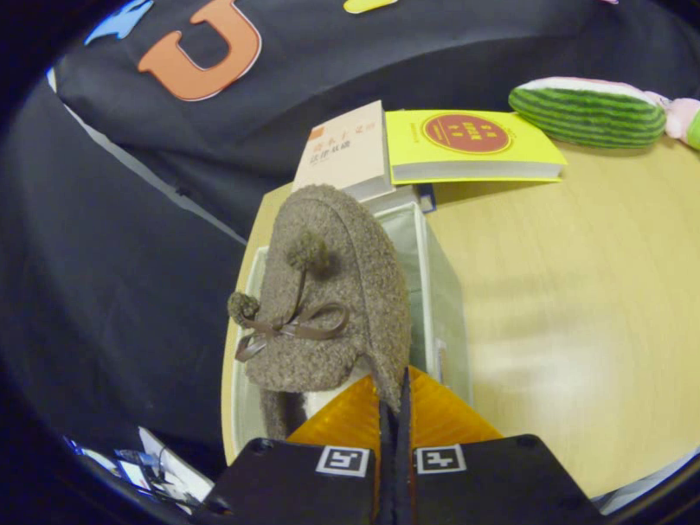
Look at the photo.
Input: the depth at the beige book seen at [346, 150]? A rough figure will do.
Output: 16 inches
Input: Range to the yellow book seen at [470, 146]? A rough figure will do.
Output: 13 inches
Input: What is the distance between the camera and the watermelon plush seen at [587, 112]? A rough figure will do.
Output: 9 inches
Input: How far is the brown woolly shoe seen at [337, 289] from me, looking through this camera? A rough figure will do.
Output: 5 inches
